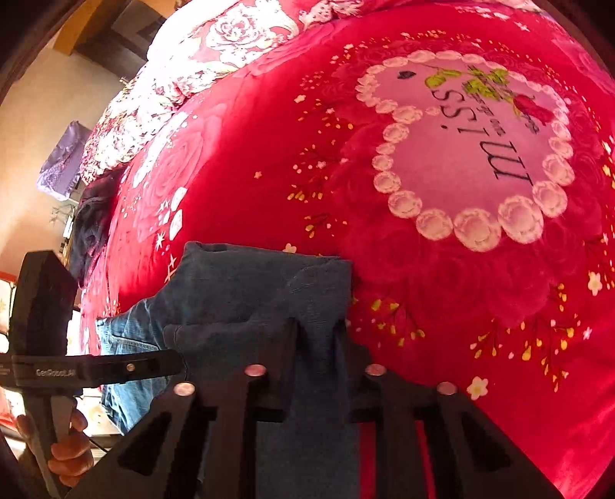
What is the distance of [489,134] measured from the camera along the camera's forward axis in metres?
0.116

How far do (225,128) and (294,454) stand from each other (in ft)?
1.195

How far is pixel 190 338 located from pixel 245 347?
5.1cm

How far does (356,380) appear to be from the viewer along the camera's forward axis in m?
0.075

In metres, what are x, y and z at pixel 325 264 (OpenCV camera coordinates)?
(0.007, 0.000, 0.131)

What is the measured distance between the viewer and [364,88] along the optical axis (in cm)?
18.1

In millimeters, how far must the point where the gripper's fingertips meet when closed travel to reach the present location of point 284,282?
33

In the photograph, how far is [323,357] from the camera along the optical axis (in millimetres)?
111

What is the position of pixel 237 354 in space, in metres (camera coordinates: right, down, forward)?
(-0.047, 0.056, 0.133)

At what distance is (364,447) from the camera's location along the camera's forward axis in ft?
0.348

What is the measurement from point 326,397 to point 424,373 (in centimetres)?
5.3

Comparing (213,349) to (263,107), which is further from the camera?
(263,107)

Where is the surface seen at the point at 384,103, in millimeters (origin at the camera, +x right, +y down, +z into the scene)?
(62, -139, 164)

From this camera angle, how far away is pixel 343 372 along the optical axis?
0.267 feet

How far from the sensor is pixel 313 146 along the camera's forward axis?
184mm

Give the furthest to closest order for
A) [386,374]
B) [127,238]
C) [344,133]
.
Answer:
[127,238]
[344,133]
[386,374]

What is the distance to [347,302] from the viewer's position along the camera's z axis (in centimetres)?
12.0

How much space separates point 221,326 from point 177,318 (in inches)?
2.26

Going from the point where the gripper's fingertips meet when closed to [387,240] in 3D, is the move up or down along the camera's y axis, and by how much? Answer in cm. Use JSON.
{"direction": "up", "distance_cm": 5.0}

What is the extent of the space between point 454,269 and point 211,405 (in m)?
0.128

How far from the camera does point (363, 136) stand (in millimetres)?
165

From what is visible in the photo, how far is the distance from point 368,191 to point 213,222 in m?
0.154

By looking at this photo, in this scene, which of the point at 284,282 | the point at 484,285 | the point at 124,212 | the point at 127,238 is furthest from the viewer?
the point at 124,212

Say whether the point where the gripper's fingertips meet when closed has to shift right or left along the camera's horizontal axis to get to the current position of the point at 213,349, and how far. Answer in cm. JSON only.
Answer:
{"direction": "left", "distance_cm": 6.7}

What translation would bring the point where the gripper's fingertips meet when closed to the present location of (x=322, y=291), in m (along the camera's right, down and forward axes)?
(0.004, -0.022, -0.007)

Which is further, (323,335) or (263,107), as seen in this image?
(263,107)

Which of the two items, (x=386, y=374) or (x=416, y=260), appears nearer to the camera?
(x=386, y=374)
